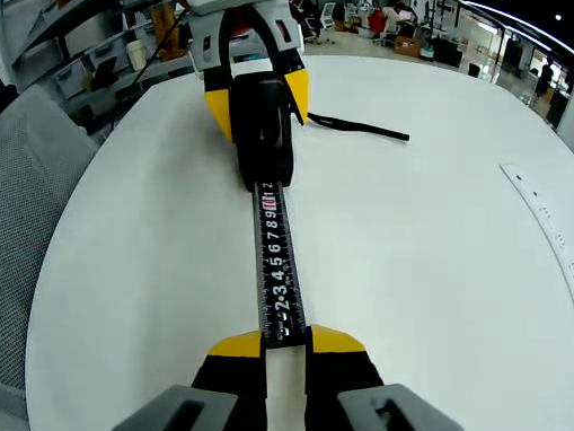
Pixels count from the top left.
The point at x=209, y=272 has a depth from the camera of 154 mm.
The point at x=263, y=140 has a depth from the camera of 171 mm.
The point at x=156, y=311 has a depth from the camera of 135 mm.
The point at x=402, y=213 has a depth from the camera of 175 mm.
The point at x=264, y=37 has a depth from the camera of 166 mm.
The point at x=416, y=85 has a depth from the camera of 366 mm.
